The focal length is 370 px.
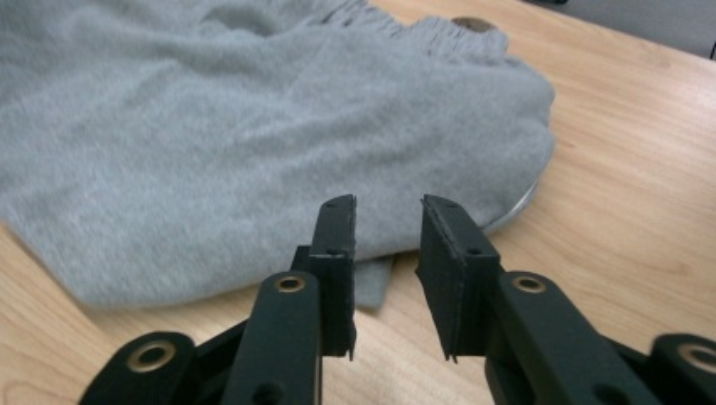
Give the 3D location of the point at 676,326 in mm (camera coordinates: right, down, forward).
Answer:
(154, 60, 176)

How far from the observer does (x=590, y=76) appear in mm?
295

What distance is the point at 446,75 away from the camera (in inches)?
7.40

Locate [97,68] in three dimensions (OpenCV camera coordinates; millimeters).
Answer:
(-172, -89, 241)

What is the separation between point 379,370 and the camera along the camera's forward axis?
0.520 feet

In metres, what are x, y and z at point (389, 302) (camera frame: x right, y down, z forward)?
(0.015, 0.049, 0.176)

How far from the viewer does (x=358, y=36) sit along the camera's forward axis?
214 millimetres

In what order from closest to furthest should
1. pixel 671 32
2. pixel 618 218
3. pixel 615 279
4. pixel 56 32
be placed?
pixel 615 279 → pixel 618 218 → pixel 56 32 → pixel 671 32

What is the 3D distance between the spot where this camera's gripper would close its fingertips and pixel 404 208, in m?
0.060

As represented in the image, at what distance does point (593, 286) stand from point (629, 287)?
0.060ft

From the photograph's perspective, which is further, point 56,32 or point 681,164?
point 56,32

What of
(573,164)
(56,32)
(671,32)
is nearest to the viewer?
(573,164)

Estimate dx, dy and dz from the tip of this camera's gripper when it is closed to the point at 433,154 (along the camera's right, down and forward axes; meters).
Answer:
(0.028, -0.030, 0.065)

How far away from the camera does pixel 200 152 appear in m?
0.195

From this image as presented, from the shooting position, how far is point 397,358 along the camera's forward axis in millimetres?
161

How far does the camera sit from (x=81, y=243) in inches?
7.02

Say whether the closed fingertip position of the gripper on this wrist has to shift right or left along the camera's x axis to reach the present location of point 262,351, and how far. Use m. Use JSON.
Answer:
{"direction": "left", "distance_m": 0.023}

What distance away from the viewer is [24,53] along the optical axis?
25.2 centimetres

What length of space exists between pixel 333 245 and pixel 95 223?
0.540ft

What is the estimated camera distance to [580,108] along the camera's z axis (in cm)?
27.0

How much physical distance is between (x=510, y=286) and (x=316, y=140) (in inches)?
5.21

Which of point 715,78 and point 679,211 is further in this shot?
point 715,78

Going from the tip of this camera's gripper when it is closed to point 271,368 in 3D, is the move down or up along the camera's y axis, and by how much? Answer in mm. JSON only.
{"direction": "down", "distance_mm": 16}

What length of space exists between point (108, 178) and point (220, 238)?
0.259ft

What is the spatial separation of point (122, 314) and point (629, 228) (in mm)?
270

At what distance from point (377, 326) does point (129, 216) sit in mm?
134

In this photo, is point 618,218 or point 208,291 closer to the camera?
point 208,291
